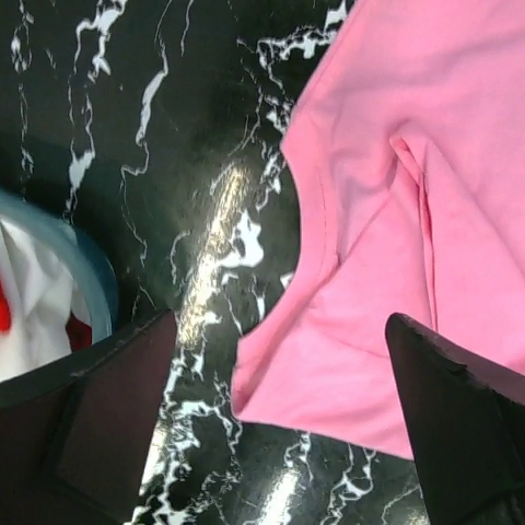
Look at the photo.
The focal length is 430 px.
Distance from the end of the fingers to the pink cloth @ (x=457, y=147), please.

about 18.2 centimetres

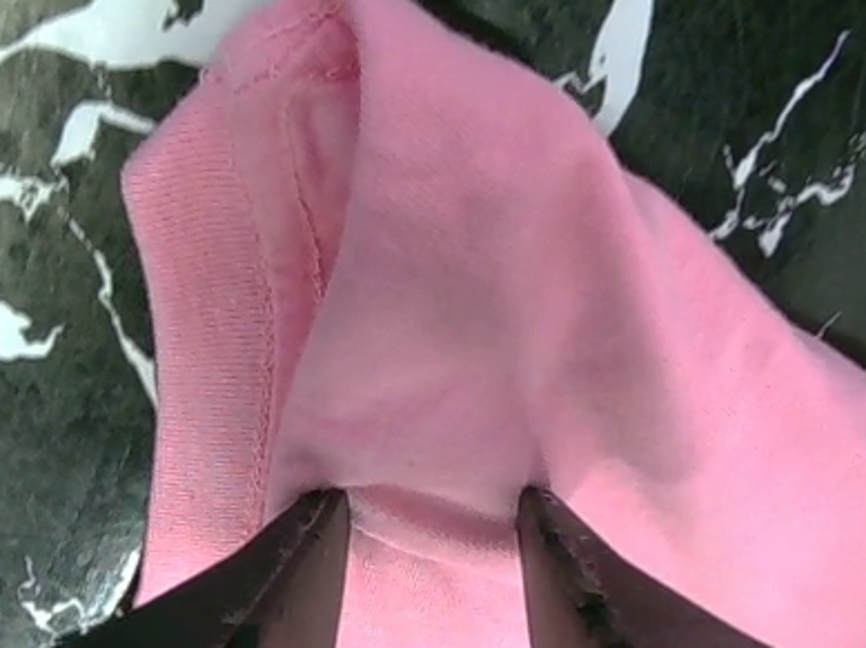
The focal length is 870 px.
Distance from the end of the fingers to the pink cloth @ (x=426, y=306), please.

about 4.2 centimetres

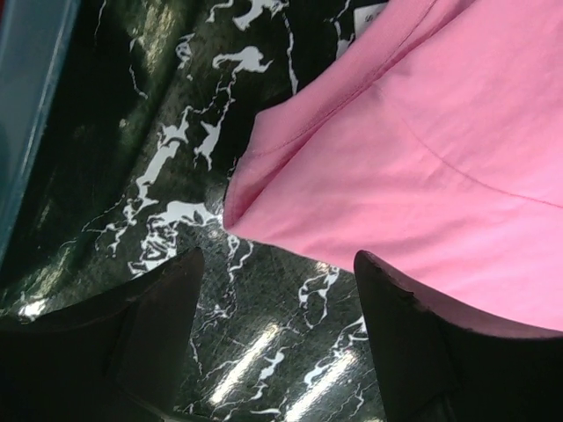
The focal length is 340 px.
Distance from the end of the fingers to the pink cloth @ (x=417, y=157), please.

about 8.4 centimetres

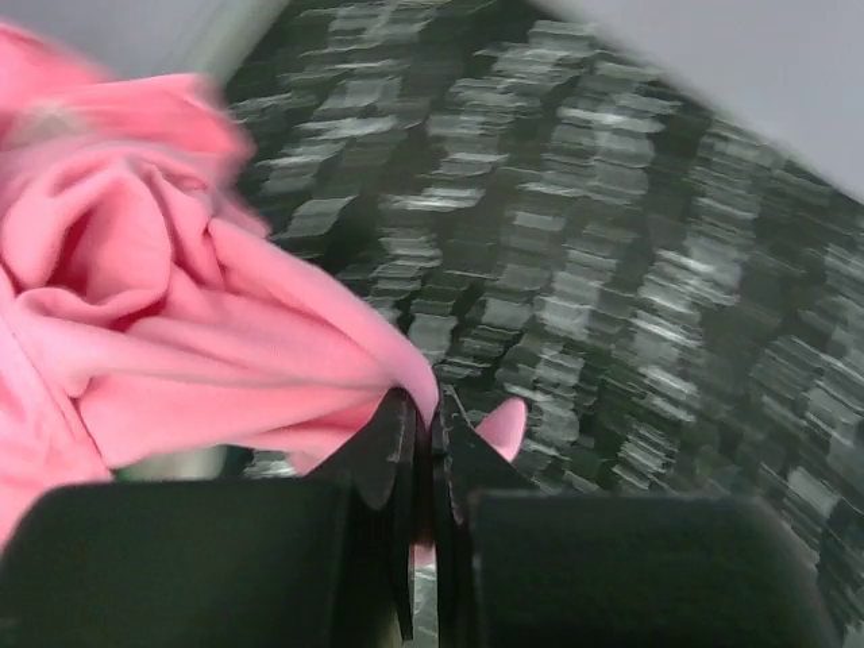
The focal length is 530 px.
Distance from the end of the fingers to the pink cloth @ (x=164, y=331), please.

about 7.4 centimetres

